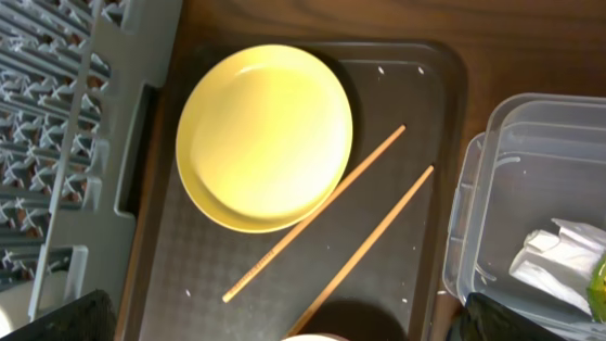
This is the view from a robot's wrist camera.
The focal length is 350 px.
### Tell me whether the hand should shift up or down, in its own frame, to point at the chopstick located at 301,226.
down

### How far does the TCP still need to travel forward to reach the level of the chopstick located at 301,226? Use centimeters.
22.2 centimeters

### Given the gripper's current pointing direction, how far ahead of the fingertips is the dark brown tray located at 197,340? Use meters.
0.195 meters

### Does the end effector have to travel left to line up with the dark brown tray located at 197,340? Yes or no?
yes

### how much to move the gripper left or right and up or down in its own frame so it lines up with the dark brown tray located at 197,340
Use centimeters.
left by 8.9 centimeters, down by 21.8 centimeters

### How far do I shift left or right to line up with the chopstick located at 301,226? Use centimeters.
right by 1.7 centimeters

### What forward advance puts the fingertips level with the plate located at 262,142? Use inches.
10.8 inches

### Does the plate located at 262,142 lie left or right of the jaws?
left

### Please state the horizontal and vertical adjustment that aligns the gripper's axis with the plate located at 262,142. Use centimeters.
left by 2.2 centimeters, down by 3.1 centimeters

